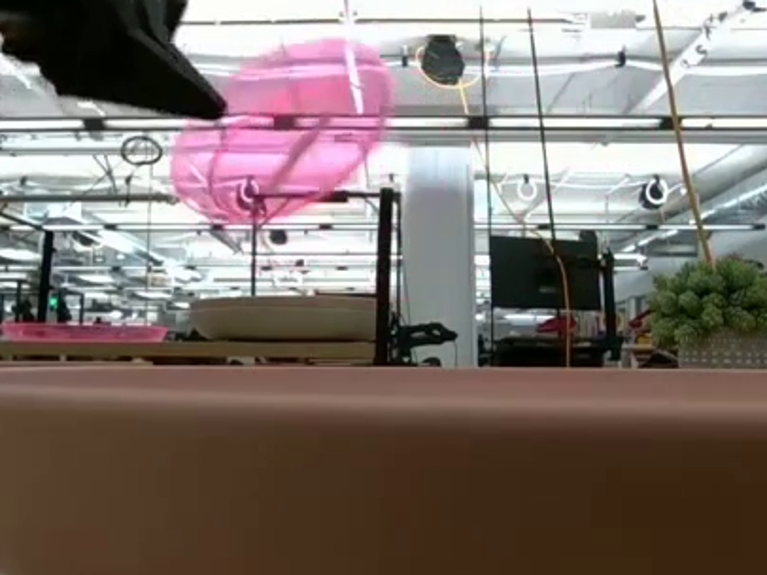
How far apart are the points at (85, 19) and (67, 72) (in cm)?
2.7
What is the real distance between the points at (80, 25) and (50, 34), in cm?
1.6
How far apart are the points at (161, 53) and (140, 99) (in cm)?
2.5
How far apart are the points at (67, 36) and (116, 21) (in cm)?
2.4
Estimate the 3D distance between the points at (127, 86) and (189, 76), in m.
0.03
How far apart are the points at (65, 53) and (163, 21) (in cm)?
6.5
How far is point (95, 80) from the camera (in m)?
0.31
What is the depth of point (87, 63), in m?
0.31
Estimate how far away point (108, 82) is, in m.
0.32
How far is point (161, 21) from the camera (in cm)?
33.9
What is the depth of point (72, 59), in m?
0.30
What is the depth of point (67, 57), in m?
0.30
